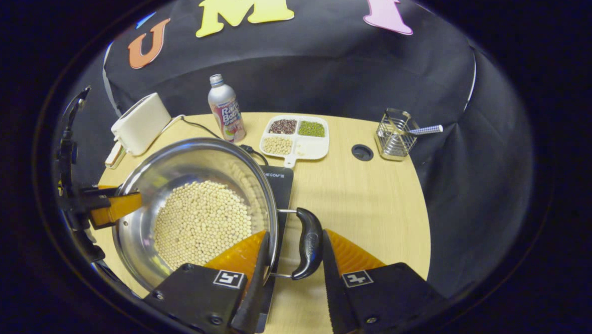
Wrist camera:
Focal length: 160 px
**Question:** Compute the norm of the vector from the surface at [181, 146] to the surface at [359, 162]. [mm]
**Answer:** 338 mm

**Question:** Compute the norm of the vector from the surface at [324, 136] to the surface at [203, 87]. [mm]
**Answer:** 542 mm

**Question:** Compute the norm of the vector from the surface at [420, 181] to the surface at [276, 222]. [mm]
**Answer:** 850 mm

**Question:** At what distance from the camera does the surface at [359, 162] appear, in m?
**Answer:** 0.333 m

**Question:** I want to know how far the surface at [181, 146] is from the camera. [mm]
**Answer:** 198 mm

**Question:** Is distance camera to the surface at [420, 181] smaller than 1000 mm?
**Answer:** Yep

